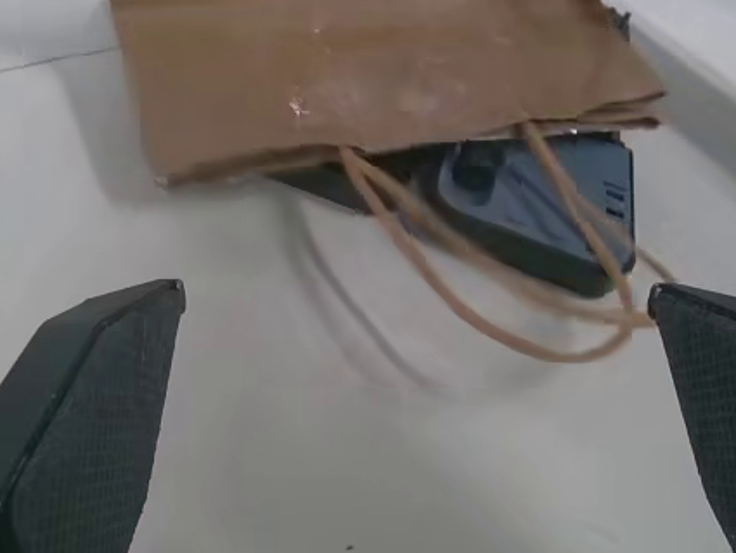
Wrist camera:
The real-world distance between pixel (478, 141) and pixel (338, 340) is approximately 10 centimeters.
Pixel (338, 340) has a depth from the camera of 21 centimeters.
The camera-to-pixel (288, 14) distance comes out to 25 centimeters.
